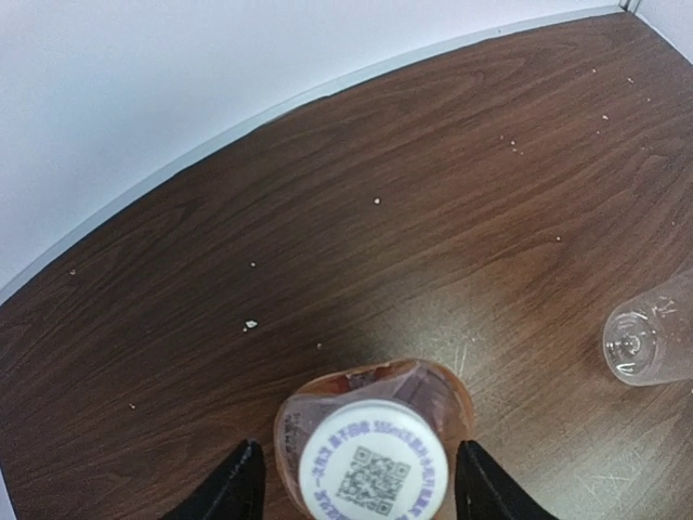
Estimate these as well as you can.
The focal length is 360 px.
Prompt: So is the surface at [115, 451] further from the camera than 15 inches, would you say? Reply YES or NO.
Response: NO

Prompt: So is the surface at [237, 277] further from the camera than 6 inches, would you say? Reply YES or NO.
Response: YES

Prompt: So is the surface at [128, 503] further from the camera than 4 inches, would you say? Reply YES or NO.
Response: YES

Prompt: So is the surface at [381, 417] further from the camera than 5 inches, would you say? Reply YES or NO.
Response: NO

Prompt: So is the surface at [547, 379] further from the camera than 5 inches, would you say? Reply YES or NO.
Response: YES

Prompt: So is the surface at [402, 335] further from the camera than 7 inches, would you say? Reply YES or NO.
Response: YES

